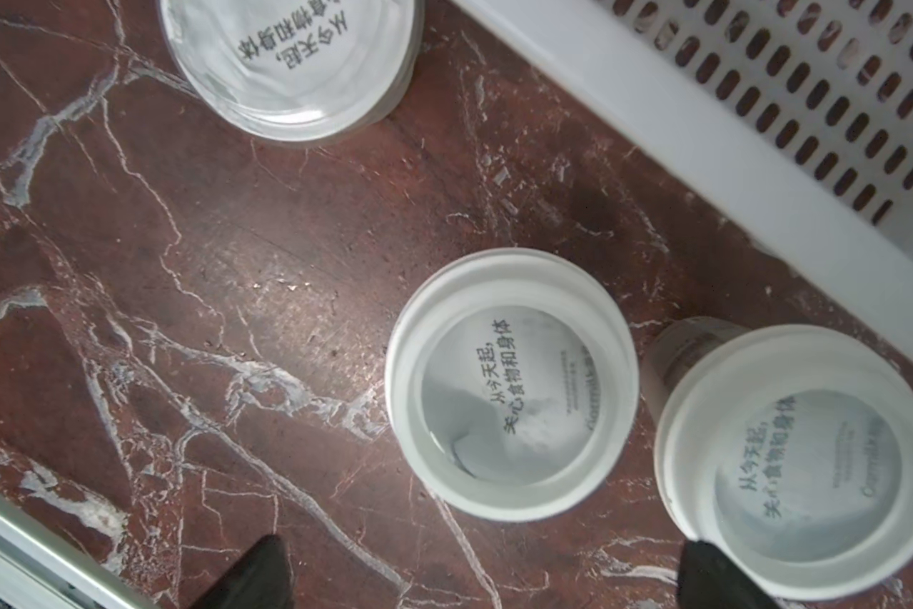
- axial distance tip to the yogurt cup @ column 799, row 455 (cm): 4.3
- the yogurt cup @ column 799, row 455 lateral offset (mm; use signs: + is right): 92
